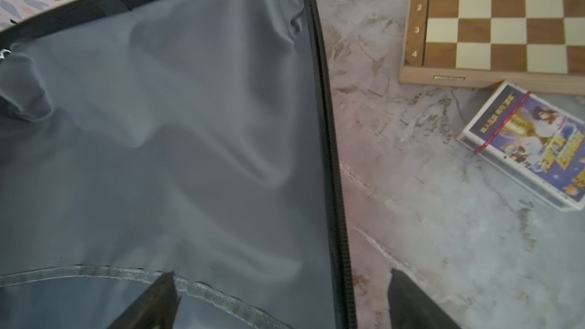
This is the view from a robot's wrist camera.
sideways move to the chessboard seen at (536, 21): Right 21.7cm.
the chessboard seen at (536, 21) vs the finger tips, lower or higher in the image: Higher.
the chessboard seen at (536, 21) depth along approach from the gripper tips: 17.5cm.
